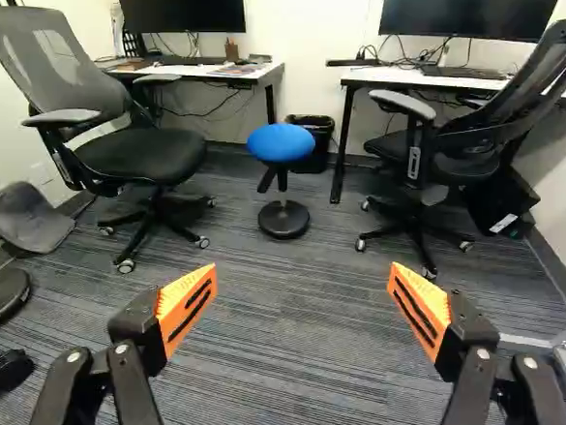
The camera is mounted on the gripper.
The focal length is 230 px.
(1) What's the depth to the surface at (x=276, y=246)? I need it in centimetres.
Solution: Around 133.7 centimetres
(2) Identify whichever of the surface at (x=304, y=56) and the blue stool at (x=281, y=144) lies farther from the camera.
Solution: The surface at (x=304, y=56)
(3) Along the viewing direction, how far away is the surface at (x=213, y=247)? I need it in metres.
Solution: Around 1.347 metres
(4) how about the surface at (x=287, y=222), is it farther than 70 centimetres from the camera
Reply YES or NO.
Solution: YES
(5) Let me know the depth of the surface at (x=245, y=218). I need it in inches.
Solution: Around 60.1 inches
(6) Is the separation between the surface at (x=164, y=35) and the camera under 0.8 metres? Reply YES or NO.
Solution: NO
